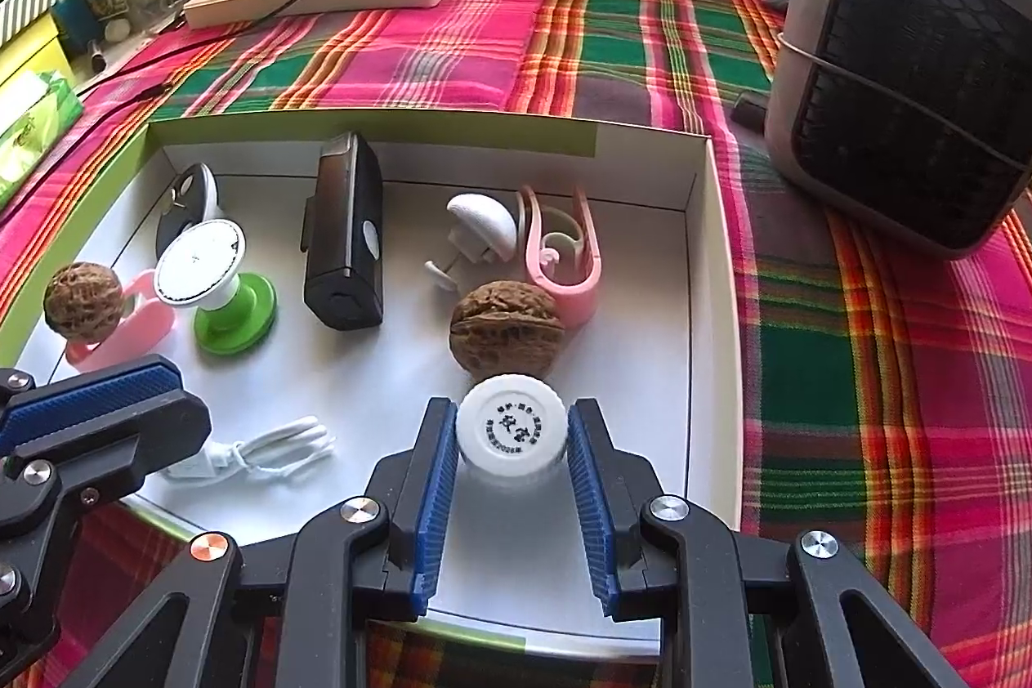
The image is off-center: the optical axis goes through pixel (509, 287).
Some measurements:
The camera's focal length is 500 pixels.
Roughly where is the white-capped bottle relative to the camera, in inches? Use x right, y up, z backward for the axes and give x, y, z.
[0.0, -1.3, -4.4]
